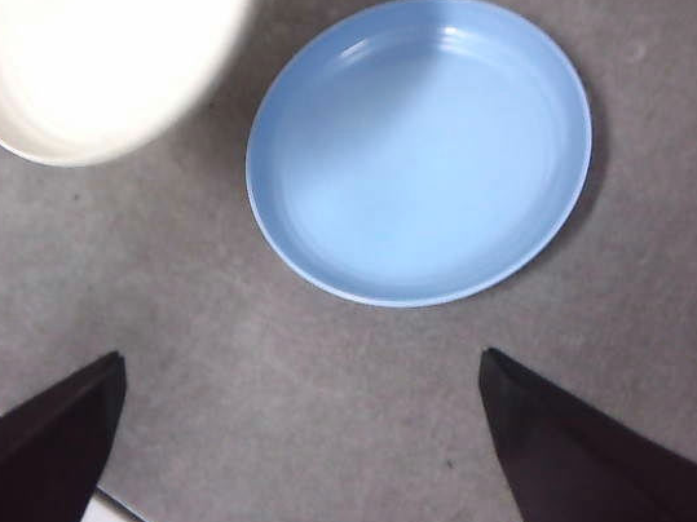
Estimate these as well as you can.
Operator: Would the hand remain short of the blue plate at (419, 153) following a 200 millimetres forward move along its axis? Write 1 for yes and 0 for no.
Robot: 1
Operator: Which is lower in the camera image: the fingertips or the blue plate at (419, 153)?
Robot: the fingertips
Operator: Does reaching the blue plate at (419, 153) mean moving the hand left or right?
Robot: right
